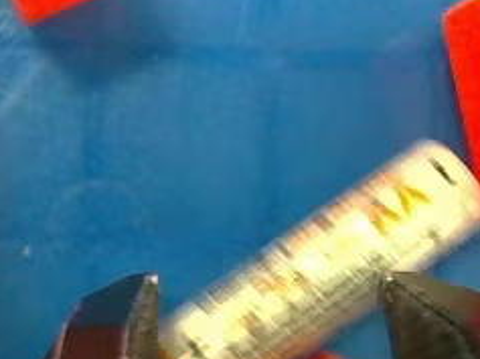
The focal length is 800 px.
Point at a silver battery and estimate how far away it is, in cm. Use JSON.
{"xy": [321, 278], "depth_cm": 11.3}
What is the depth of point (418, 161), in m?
0.118
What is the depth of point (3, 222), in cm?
12.0
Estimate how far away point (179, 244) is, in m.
0.122
